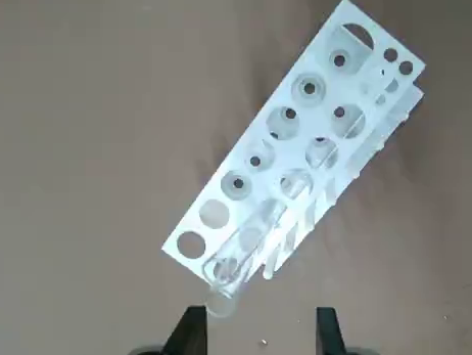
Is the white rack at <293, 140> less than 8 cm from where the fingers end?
no

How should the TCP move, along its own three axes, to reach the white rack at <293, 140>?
right by 1.3 cm, up by 7.5 cm, forward by 13.0 cm

